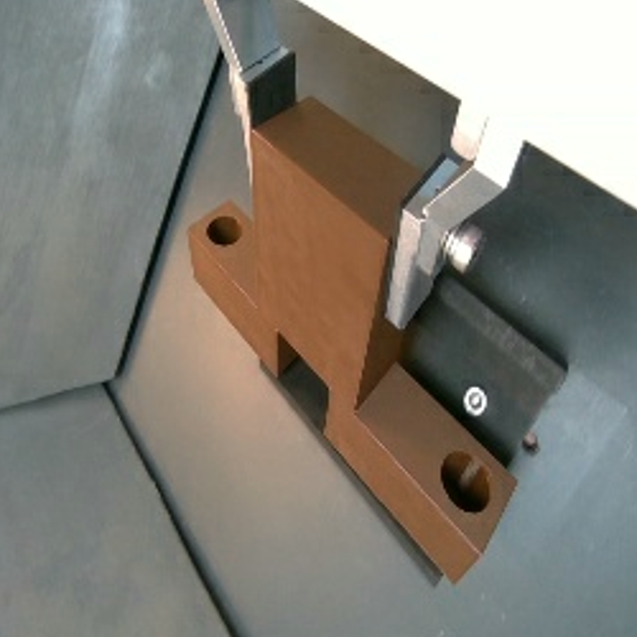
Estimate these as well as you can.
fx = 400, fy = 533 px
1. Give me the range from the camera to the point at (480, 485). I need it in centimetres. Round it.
16 centimetres.
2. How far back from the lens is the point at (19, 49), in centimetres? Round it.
27 centimetres.
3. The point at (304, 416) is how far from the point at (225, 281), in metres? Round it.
0.07 metres.
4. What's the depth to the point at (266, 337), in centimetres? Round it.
20 centimetres.
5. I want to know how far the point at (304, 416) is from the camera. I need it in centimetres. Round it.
20 centimetres.
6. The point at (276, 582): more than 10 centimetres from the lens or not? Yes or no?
Yes.
